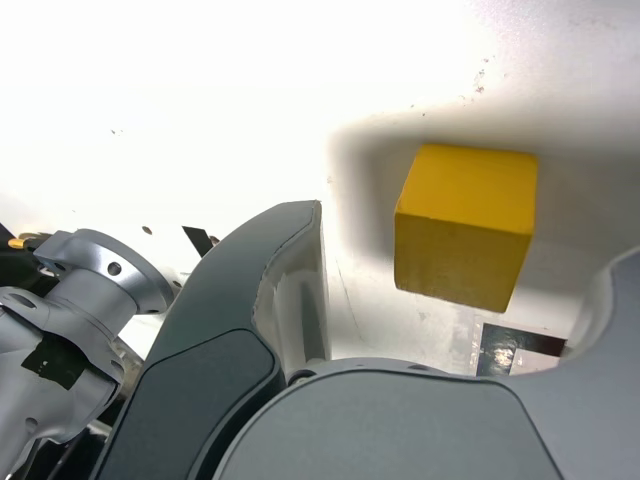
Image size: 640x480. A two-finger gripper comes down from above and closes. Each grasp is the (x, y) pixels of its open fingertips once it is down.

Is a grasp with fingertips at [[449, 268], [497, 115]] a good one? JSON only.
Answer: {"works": true}

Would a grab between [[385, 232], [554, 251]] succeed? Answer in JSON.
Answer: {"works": true}

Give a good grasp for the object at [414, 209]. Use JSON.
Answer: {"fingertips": [[383, 196], [565, 218]]}

